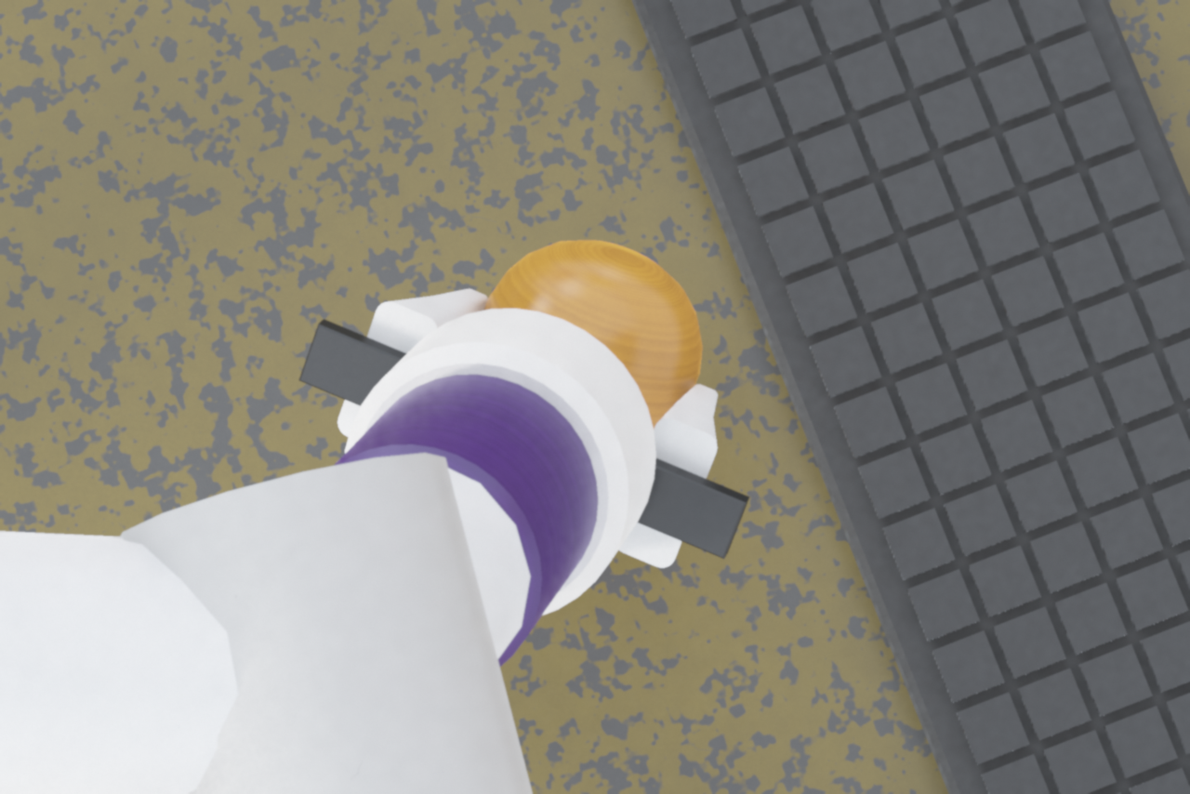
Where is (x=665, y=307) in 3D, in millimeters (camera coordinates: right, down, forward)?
(19, -24, 1076)

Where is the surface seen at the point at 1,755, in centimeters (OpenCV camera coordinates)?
(-12.1, 7.3, 83.0)

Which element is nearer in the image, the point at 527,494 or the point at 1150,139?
the point at 527,494

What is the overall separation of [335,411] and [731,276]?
123mm

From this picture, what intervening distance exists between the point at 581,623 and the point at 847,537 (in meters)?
0.081

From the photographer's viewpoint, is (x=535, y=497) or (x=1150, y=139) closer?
(x=535, y=497)

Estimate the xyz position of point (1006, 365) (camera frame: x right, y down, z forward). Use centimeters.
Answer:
(11.9, -0.9, 117.7)

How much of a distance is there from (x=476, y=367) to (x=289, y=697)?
172mm

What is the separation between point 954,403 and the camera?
46.29 inches

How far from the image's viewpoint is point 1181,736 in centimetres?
116.2

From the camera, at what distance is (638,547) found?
103.6 cm

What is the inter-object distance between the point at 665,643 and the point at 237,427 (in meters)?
0.141

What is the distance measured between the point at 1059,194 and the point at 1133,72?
0.144 feet

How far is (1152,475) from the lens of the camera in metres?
1.173

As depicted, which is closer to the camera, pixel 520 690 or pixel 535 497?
pixel 535 497

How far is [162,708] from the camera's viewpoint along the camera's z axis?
32.73 inches

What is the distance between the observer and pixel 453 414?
0.949m

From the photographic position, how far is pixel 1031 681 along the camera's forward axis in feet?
3.831

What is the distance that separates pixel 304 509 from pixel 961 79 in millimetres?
412

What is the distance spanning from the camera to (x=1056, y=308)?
118.0 centimetres

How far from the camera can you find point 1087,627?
3.828 feet
